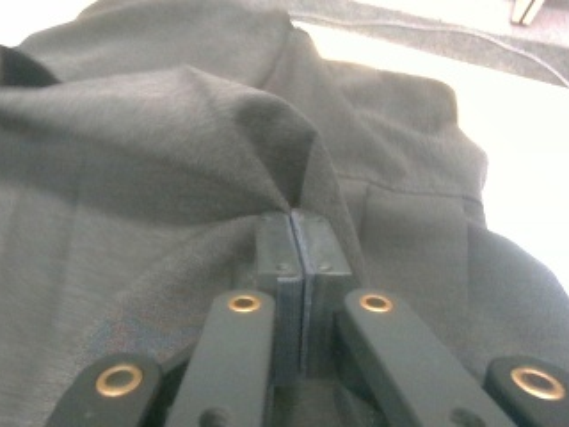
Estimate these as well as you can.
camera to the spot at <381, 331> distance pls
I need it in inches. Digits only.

2.8

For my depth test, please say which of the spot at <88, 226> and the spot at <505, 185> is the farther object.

spot at <505, 185>

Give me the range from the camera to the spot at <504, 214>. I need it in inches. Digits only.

10.7

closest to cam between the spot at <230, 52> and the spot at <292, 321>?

spot at <292, 321>

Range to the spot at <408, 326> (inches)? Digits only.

2.8

